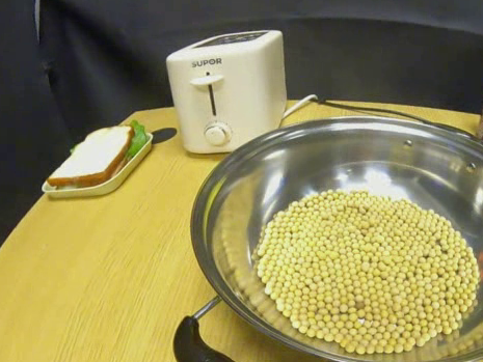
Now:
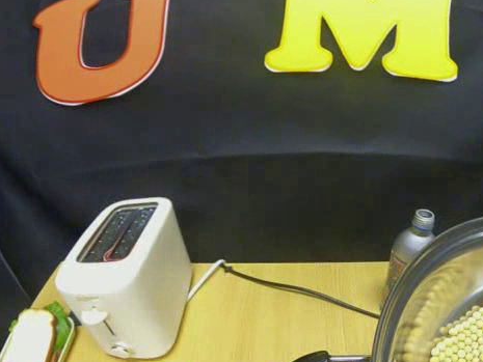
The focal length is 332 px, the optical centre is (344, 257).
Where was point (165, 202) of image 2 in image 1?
[275, 32]
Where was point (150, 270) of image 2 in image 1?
[267, 56]
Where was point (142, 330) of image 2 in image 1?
[252, 105]
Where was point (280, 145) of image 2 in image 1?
[376, 15]
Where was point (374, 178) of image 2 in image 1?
[457, 53]
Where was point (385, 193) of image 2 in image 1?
[467, 62]
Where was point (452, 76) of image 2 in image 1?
out of view
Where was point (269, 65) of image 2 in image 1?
out of view
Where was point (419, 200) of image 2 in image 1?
out of view
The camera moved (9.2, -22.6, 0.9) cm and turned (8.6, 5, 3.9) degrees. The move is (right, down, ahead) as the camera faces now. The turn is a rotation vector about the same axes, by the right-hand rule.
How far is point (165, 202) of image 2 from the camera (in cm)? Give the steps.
In image 1: (275, 32)
Lens distortion: too large to triangulate
Depth by eye ≈ 42.1 cm
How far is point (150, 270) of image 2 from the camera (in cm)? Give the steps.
In image 1: (267, 56)
Lens distortion: too large to triangulate
Depth by eye ≈ 34.5 cm
